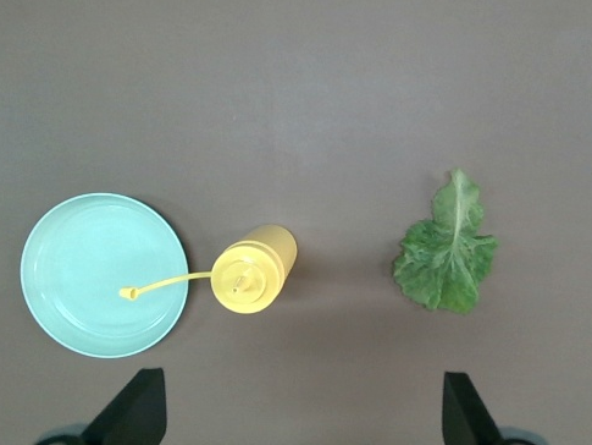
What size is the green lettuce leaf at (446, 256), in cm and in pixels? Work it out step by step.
Physical span: about 15.4 cm
Opposite edges: (422, 304), (479, 191)
Span in pixels = sqrt((479 - 422)^2 + (304 - 191)^2) = 127 px
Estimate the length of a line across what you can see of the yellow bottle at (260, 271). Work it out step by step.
Physical span: about 5.8 cm
Opposite edges: (230, 246), (280, 288)
Span in pixels = sqrt((280 - 230)^2 + (288 - 246)^2) = 65 px
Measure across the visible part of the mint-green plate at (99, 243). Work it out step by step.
Physical span: about 19.7 cm
Opposite edges: (104, 193), (104, 357)
Span in pixels = 357 - 193 = 164 px
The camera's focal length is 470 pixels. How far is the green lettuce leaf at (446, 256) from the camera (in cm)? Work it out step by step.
Depth = focal length * physical span / span in pixels = 470 * 15.4 / 127 = 57.0 cm
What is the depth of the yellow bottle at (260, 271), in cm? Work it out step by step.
Depth = focal length * physical span / span in pixels = 470 * 5.8 / 65 = 41.9 cm
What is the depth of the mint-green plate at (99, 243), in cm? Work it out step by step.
Depth = focal length * physical span / span in pixels = 470 * 19.7 / 164 = 56.5 cm
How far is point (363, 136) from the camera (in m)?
0.57
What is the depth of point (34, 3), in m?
0.55
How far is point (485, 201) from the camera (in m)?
0.58
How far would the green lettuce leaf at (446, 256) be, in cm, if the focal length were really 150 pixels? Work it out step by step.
Depth = focal length * physical span / span in pixels = 150 * 15.4 / 127 = 18.2 cm
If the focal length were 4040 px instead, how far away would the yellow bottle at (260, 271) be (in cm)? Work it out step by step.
Depth = focal length * physical span / span in pixels = 4040 * 5.8 / 65 = 360.5 cm
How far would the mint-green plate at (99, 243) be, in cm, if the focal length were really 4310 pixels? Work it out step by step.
Depth = focal length * physical span / span in pixels = 4310 * 19.7 / 164 = 517.7 cm
